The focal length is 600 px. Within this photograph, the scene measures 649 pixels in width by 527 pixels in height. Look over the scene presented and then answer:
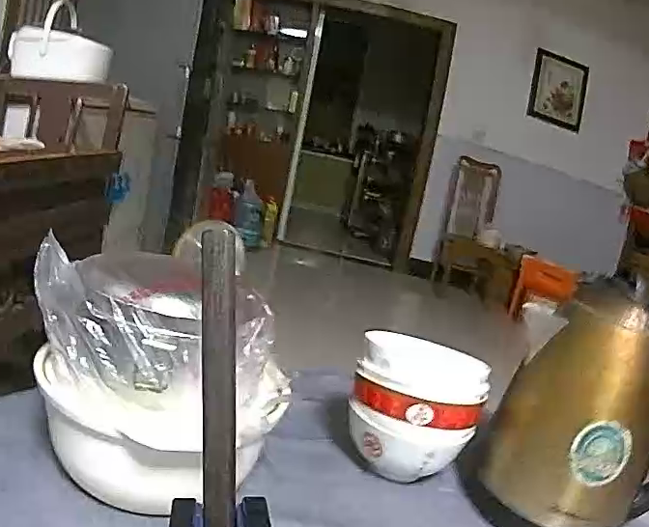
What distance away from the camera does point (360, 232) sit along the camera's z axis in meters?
5.118

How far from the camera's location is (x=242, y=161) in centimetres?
449.0

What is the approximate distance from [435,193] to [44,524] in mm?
4525

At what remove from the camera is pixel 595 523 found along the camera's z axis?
418 mm

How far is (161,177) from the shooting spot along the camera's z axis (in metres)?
2.701

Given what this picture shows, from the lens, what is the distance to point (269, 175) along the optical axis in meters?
4.557

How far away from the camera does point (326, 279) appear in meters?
3.920

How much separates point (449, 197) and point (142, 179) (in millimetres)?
2808

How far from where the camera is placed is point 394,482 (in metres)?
0.492

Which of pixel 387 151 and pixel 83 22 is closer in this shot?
pixel 83 22

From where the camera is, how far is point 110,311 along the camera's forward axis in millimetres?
333

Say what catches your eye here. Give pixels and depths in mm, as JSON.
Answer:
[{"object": "kettle", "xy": [587, 434], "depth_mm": 413}, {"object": "bagged white pot", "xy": [153, 454], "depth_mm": 331}, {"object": "stacked bowls", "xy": [418, 415], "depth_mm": 451}]

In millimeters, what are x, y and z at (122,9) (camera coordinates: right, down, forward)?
(-906, -1268, 2576)

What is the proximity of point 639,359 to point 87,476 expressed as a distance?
0.420 m

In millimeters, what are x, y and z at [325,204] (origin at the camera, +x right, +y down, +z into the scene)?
(20, -508, 5086)

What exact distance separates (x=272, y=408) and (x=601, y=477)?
26.6cm

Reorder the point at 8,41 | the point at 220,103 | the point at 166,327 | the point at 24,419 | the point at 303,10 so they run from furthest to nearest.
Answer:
the point at 303,10
the point at 220,103
the point at 8,41
the point at 24,419
the point at 166,327

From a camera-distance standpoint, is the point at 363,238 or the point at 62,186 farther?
the point at 363,238
